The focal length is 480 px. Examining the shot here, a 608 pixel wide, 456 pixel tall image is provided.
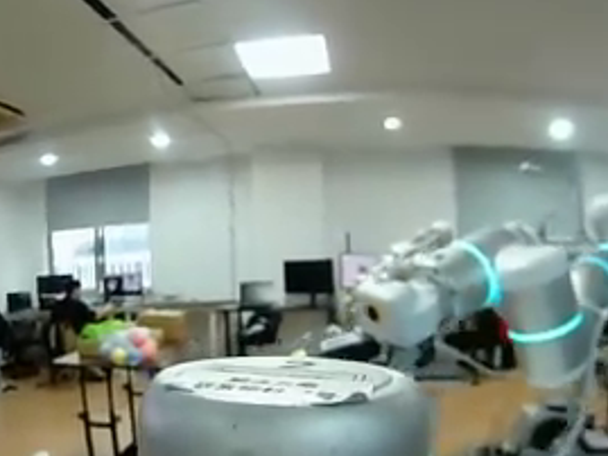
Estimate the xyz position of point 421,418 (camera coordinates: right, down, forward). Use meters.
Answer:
(0.020, 0.032, 0.074)

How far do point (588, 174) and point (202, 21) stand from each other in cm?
416.7

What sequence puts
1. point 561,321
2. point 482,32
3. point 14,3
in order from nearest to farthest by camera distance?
point 561,321 → point 14,3 → point 482,32

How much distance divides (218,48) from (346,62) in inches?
36.92

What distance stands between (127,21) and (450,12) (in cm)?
190.0

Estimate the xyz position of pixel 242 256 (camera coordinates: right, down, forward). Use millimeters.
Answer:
(-624, 286, 4888)

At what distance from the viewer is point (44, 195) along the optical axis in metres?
5.520

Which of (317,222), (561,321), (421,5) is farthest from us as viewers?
(317,222)

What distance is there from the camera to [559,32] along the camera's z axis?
267.8cm

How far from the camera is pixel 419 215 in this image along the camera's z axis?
15.754 ft

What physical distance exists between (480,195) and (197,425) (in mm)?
5082

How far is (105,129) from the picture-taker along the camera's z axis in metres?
4.144

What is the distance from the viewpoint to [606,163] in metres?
4.515

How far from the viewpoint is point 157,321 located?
8.613 feet

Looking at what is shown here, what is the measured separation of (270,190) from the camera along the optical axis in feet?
16.246

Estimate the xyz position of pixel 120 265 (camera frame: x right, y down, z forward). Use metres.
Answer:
(-2.007, 0.371, 4.988)

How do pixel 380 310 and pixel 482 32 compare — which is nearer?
pixel 380 310

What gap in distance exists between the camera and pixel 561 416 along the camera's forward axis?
6.672ft

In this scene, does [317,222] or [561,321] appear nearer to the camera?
[561,321]

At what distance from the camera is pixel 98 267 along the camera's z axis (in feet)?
16.401

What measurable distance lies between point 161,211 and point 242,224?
92.1 cm

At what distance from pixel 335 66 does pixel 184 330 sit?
2202mm
